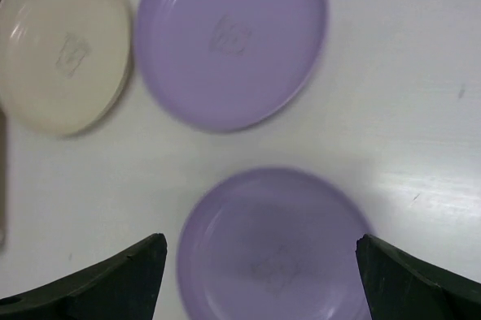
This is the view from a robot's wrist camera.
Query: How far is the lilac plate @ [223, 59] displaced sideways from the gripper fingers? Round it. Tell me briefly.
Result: For the lilac plate @ [223, 59]: 4 centimetres left.
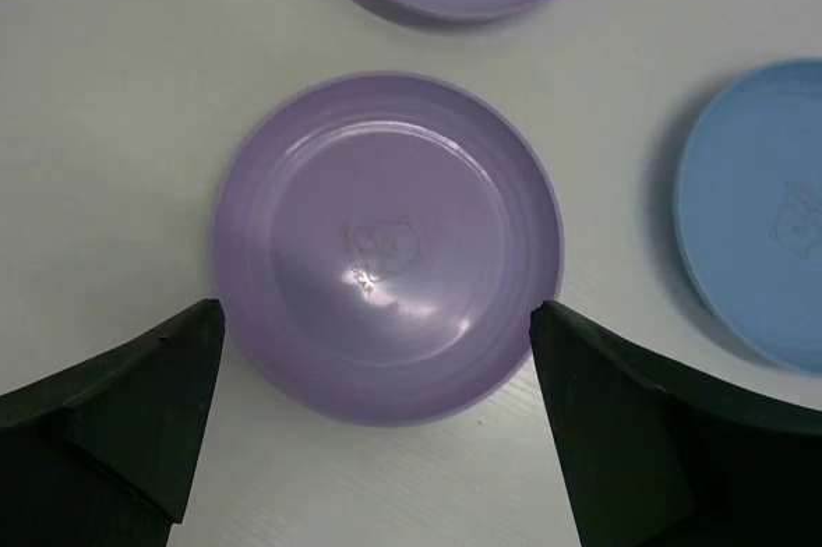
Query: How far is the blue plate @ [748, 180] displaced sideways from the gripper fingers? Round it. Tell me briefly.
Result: For the blue plate @ [748, 180]: 24 centimetres right.
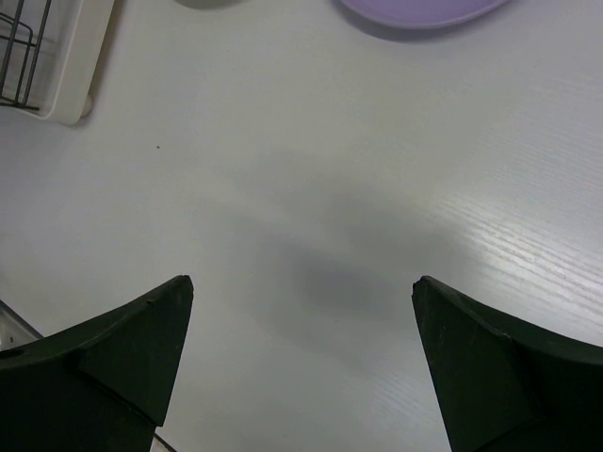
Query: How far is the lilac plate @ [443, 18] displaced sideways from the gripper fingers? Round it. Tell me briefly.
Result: For the lilac plate @ [443, 18]: 11 centimetres right.
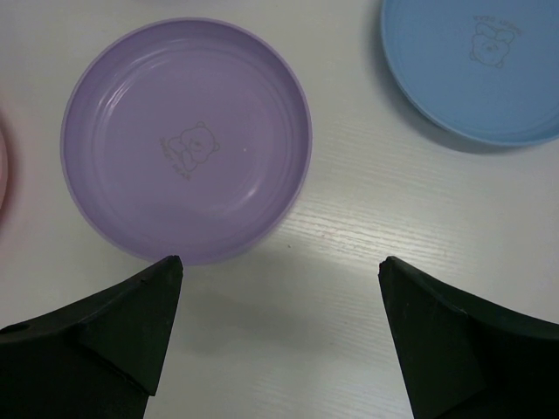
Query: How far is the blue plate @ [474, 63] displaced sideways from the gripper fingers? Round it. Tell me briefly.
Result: For the blue plate @ [474, 63]: 17 centimetres right.
